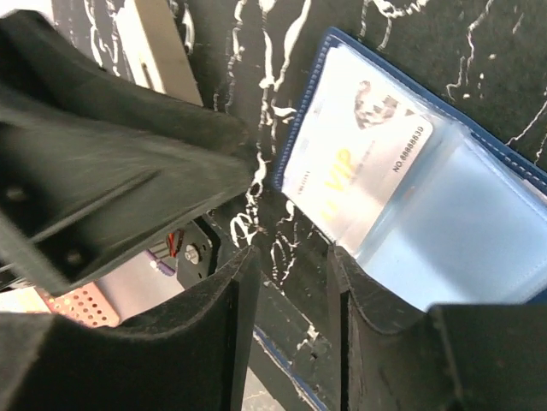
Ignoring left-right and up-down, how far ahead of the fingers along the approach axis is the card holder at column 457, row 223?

13 mm

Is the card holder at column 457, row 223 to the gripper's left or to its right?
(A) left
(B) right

(B)

